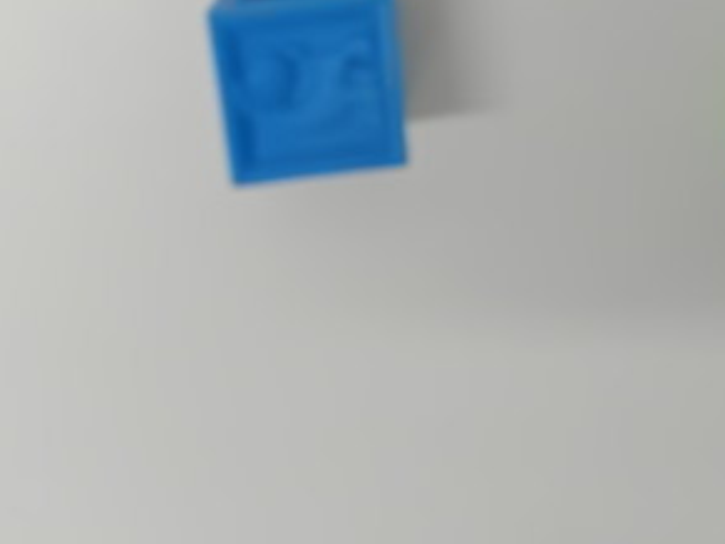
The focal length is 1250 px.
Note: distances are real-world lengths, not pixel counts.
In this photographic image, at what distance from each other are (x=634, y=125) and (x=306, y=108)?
4.75 inches

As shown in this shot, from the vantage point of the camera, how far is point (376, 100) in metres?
0.37

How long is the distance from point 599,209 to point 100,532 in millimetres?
216

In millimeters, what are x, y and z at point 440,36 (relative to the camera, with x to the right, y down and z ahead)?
(26, -78, 411)

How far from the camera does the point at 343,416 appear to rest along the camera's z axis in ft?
1.50

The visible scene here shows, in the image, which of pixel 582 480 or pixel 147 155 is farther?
pixel 582 480

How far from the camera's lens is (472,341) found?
0.45 m

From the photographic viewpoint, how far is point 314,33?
363mm

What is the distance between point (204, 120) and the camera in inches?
16.53

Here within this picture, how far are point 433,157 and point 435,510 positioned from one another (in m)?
0.13

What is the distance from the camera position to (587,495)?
18.53 inches

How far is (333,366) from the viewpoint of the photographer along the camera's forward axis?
45.1 cm

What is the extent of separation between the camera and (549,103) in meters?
0.42

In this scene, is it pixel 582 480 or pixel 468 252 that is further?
pixel 582 480

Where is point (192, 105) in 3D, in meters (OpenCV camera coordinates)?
(-0.057, -0.056, 0.418)

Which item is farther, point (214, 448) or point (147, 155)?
point (214, 448)

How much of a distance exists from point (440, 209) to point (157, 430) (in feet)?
0.43

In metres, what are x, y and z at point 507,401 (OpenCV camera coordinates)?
(0.052, 0.046, 0.457)

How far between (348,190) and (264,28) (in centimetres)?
8.4

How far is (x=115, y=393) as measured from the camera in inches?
17.83

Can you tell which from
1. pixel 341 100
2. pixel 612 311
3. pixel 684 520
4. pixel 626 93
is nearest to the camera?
pixel 341 100

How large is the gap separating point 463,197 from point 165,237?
103 millimetres

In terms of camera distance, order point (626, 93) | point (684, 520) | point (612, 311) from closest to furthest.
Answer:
1. point (626, 93)
2. point (612, 311)
3. point (684, 520)
